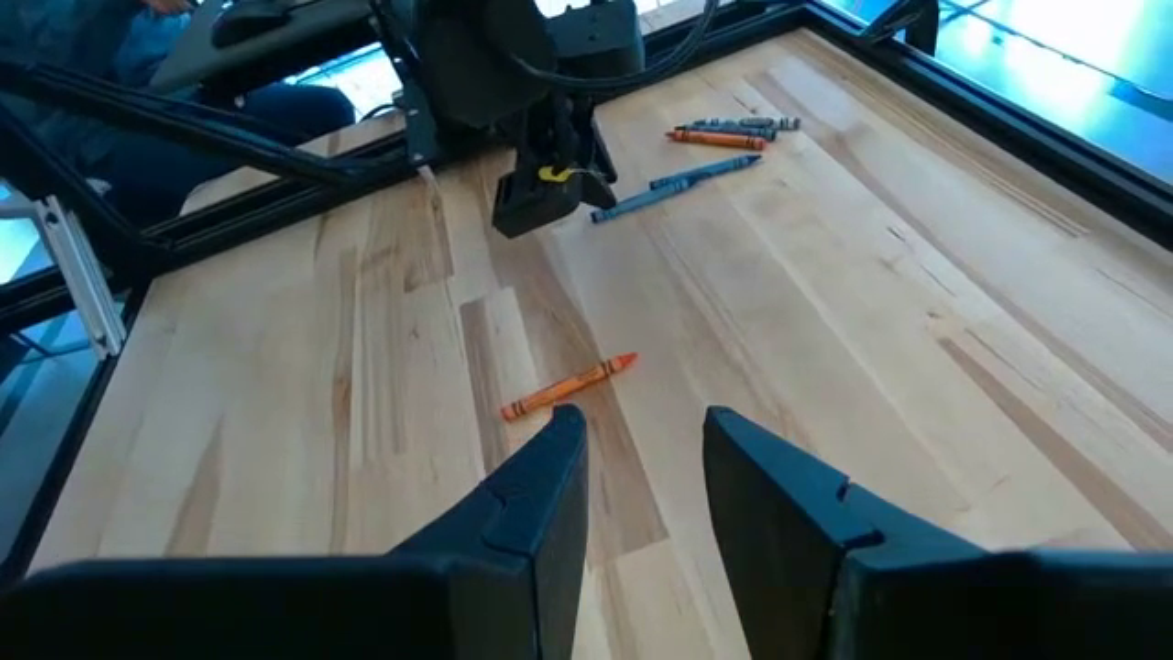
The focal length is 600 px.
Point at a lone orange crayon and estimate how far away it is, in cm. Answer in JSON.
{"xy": [570, 384], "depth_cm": 37.3}
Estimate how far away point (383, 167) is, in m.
0.601
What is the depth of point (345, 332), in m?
0.469
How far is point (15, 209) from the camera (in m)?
0.528
